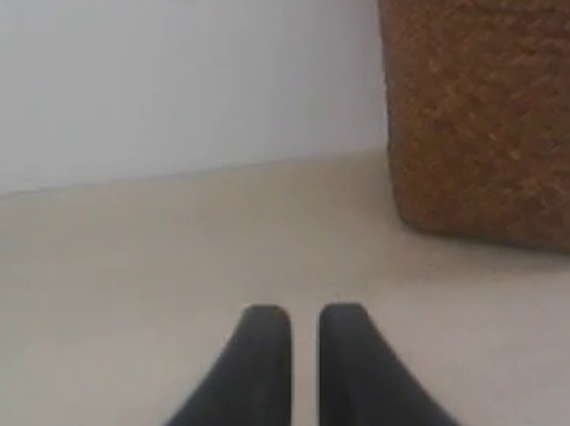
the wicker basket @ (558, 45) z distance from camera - 47 cm.
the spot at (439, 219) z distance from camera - 57 cm.
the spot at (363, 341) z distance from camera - 10 cm.
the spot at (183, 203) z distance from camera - 64 cm.
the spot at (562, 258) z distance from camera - 55 cm.
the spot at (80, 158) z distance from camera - 66 cm.
